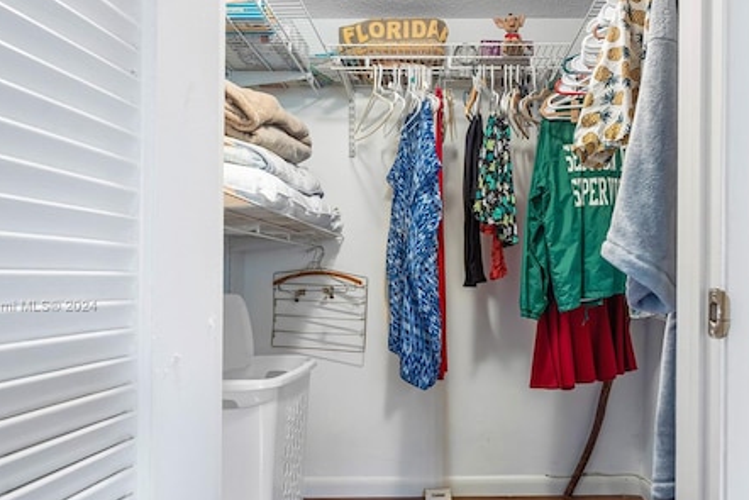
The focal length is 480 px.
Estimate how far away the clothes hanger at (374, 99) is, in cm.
194.4
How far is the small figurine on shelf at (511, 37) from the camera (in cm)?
177.7
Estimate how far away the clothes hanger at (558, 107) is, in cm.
167.0
